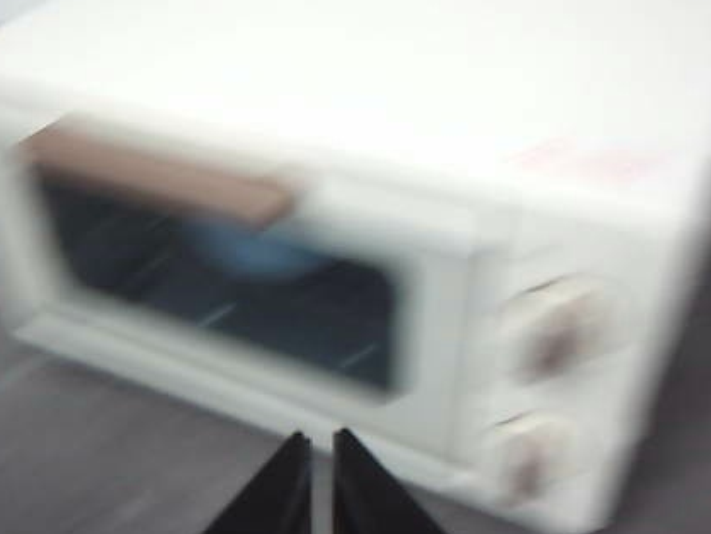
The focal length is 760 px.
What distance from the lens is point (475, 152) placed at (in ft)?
0.944

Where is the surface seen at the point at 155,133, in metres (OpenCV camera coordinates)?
(-0.085, -0.057, 0.324)

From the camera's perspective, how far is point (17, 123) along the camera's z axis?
14.16 inches

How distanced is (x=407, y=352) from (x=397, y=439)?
0.065 meters

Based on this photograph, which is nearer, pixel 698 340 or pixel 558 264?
pixel 558 264

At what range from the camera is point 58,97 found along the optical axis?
34.1cm

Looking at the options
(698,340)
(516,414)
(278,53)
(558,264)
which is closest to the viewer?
(558,264)

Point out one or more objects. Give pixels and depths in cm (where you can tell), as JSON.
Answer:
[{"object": "oven", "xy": [339, 221], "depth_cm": 30.9}, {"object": "bowl", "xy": [257, 252]}]

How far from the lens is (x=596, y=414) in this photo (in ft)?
1.027

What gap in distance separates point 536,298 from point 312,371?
0.453 feet

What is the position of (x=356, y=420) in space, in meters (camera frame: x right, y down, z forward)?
(0.000, 0.079, 0.393)

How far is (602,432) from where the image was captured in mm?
318

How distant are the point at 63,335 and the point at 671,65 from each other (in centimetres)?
36.1

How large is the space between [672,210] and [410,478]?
0.206 m

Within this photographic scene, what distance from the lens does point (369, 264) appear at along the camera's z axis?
1.046 feet

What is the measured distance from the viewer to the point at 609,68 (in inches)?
13.19

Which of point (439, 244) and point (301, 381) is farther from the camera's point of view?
point (301, 381)

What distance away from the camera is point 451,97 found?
1.052 feet
